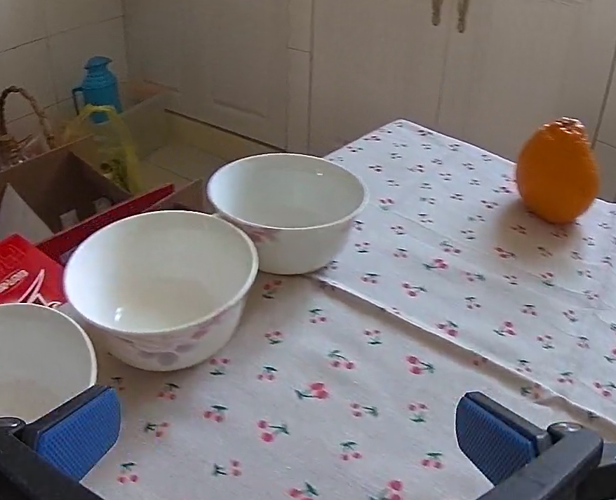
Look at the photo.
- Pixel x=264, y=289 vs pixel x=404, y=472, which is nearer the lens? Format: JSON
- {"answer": "pixel x=404, y=472"}
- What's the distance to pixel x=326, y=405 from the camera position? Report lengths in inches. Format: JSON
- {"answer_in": 11.0}
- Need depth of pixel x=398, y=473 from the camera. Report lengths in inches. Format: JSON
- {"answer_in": 9.7}
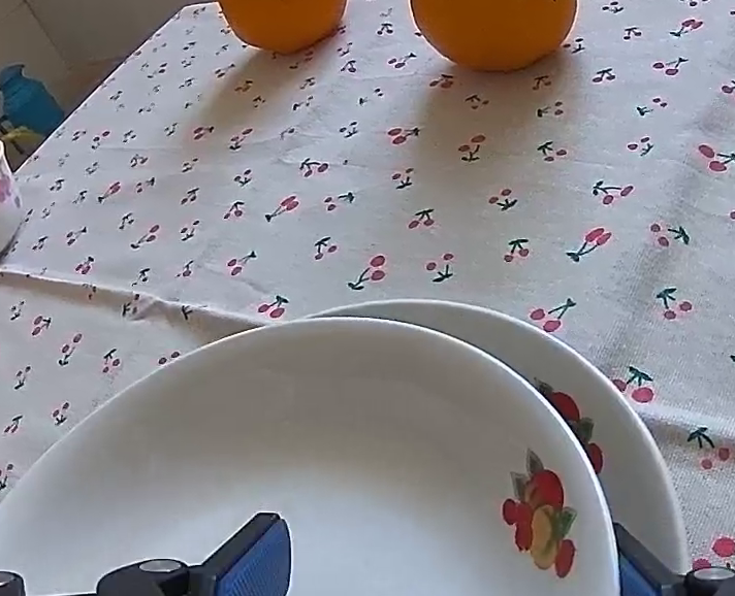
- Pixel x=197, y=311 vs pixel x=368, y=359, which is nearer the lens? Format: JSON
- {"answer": "pixel x=368, y=359"}
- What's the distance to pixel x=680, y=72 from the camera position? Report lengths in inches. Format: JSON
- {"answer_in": 12.4}
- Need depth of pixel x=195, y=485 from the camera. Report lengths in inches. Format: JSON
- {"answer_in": 7.4}
